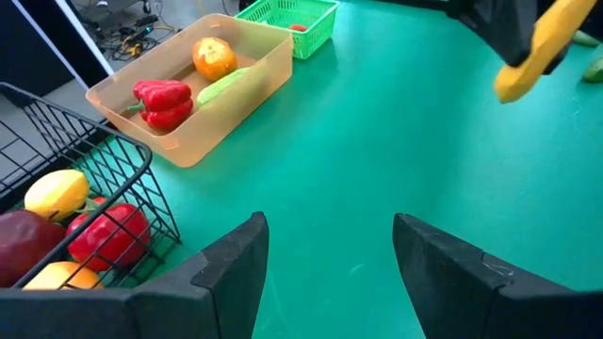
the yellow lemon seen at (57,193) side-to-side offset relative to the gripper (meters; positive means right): -0.29
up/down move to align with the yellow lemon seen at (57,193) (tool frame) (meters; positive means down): 0.08
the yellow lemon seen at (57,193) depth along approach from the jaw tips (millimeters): 212
